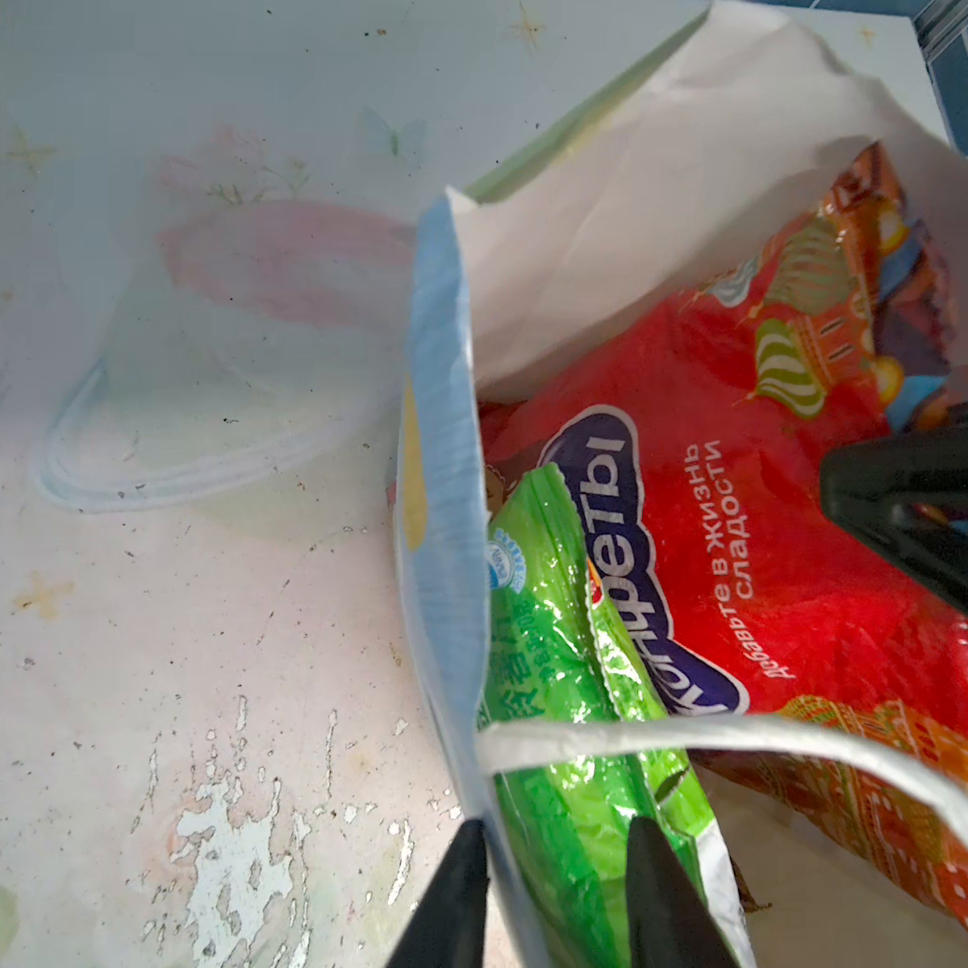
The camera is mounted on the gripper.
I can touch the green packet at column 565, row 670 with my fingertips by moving 0.2 cm right, 0.1 cm up and 3.6 cm forward.
